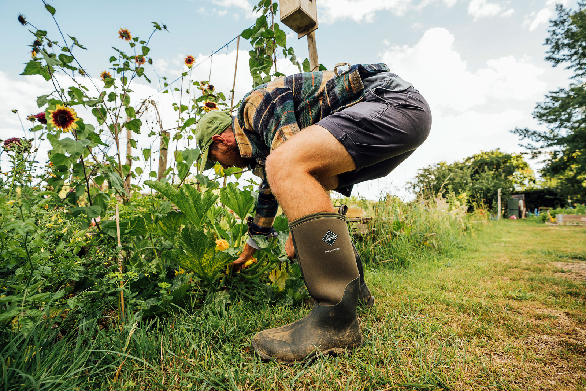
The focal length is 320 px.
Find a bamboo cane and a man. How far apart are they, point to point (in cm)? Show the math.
Bamboo cane: at (235, 74), depth ≈ 170.7 cm
Man: at (308, 167), depth ≈ 85.9 cm
Difference across the image ≈ 66.0 cm
Depth difference = 170.7 − 85.9 = 84.8 cm
Straight-line distance = √(difference across the image² + depth difference²) = √(66.0² + 84.8²) = 107.5 cm
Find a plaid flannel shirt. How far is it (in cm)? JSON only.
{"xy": [288, 119], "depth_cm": 98.6}
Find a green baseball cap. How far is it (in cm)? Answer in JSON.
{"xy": [209, 131], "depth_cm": 127.2}
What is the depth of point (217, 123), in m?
1.268
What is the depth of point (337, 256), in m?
0.858
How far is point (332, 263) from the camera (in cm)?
85.7
